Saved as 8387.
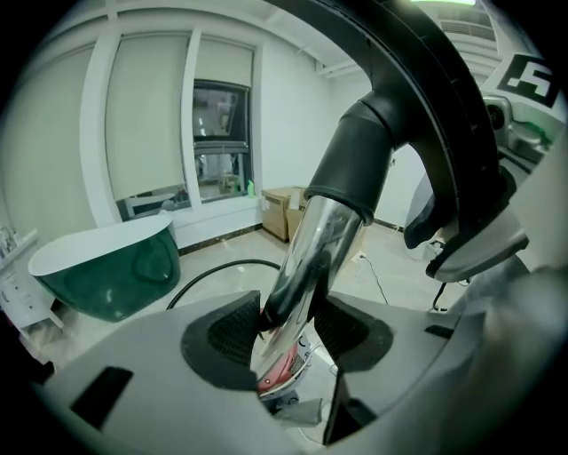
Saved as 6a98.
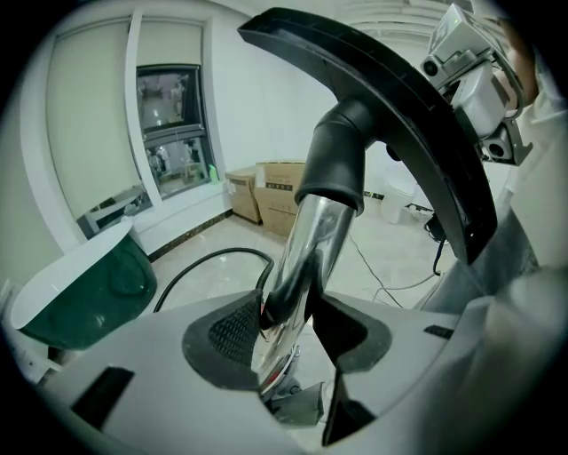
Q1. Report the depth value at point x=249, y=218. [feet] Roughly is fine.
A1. About 5 feet from the camera.

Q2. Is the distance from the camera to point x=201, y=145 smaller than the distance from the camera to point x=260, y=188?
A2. No

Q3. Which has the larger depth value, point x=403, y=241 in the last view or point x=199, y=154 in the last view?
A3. Looks like point x=199, y=154 in the last view.

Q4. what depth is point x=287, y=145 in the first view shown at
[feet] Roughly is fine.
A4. I'd estimate 6 feet.

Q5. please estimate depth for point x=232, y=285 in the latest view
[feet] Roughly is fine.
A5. Estimated at 3 feet.

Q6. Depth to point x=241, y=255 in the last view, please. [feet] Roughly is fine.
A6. Around 4 feet.

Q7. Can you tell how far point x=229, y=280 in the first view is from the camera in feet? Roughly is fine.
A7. That's 3 feet.

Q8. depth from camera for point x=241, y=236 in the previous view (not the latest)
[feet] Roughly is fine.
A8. Maybe 5 feet.

